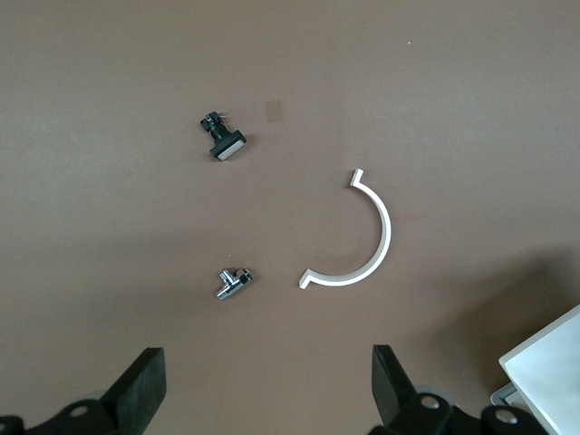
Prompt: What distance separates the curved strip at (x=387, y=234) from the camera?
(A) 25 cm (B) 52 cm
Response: B

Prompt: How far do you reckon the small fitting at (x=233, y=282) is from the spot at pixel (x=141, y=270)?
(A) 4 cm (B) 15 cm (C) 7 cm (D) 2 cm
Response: B

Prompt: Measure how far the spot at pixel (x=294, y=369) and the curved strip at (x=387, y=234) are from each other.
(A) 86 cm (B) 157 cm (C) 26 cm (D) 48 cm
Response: C

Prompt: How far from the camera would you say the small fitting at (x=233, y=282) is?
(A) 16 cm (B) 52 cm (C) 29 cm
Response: B

